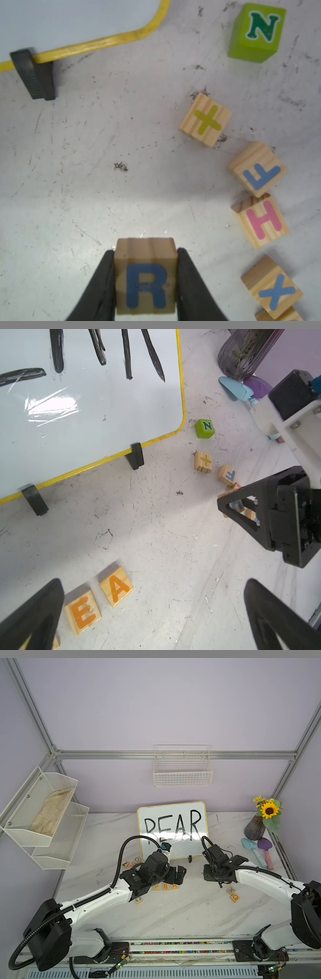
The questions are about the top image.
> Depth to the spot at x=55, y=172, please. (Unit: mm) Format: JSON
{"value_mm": 155}
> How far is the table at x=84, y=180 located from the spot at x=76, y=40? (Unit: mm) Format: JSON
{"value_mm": 102}
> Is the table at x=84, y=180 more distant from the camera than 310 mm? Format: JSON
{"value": false}
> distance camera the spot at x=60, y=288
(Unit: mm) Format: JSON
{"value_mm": 161}
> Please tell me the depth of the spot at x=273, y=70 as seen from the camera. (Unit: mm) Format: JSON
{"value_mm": 157}
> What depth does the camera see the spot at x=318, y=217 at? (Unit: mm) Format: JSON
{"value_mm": 165}
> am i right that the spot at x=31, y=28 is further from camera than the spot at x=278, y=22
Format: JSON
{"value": false}
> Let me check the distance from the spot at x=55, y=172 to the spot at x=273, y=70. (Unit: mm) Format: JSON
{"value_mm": 204}
